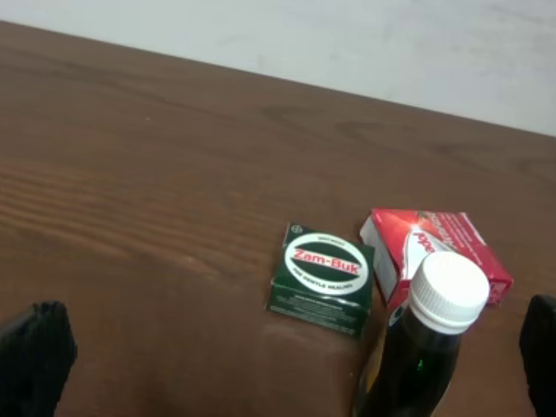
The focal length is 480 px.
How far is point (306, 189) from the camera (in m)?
0.42
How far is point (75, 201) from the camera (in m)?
0.35
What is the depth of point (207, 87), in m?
0.56
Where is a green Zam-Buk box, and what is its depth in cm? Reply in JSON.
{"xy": [322, 278], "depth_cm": 29.7}
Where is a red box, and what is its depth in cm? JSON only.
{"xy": [404, 233], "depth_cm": 33.5}
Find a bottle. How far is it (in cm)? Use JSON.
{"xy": [407, 372], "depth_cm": 20.4}
